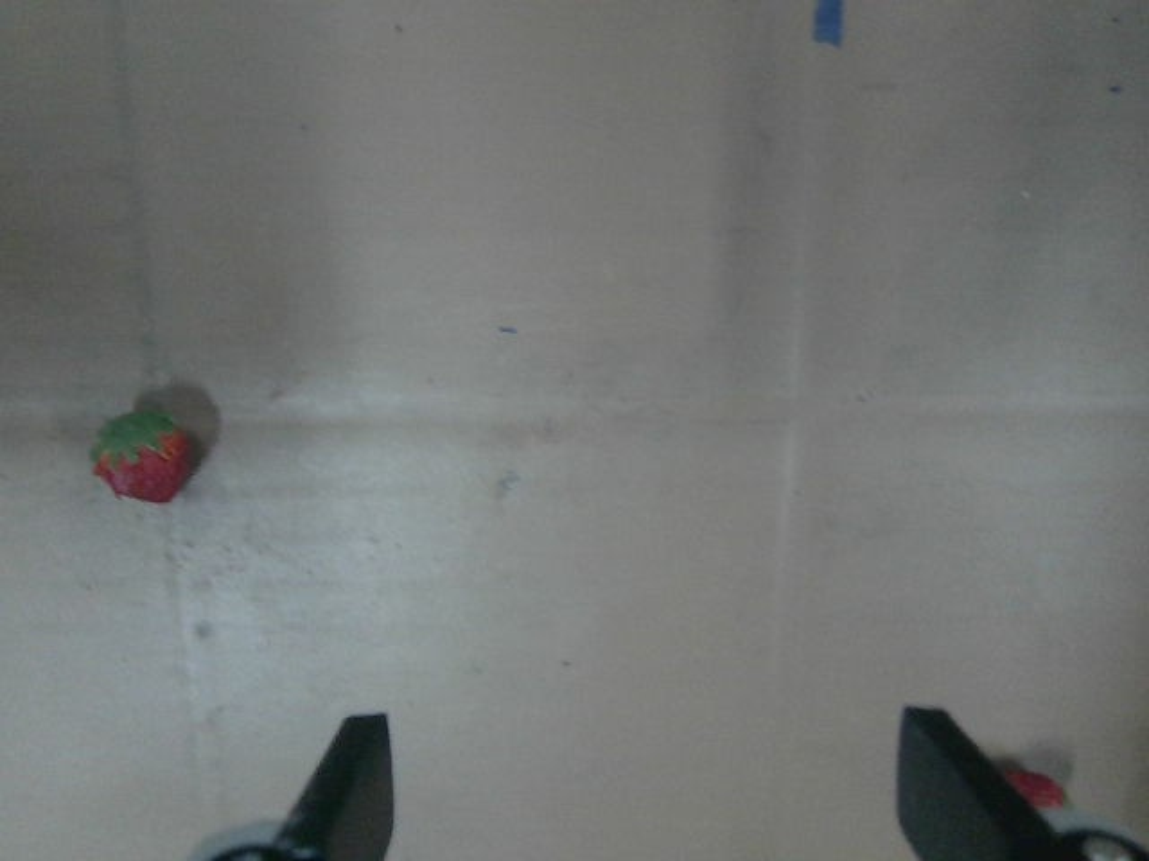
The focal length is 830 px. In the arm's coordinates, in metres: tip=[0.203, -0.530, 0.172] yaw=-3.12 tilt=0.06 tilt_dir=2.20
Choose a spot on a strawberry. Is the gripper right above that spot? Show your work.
Strawberry: pixel (140, 452)
Going straight down, the gripper lands at: (597, 510)
Gap right in the picture ≈ -0.167 m
Gap up in the picture ≈ 0.033 m
Picture right, in the arm's axes = (cos(yaw), sin(yaw)) = (cos(-3.12), sin(-3.12)) = (-1.000, -0.022)
Picture up, in the arm's axes = (-sin(yaw), cos(yaw)) = (0.022, -1.000)
Move = gap right · picture right + gap up · picture up = -0.167 · (-1.000, -0.022) + 0.033 · (0.022, -1.000) = (0.168, -0.029) m
Goal = tip + move = (0.203, -0.530) + (0.168, -0.029) = (0.371, -0.559) m
Distance to move = √(0.168² + (-0.029)²) = 0.170 m
Lined up (within 0.02 m)? 0.170 ≥ 0.02, so no
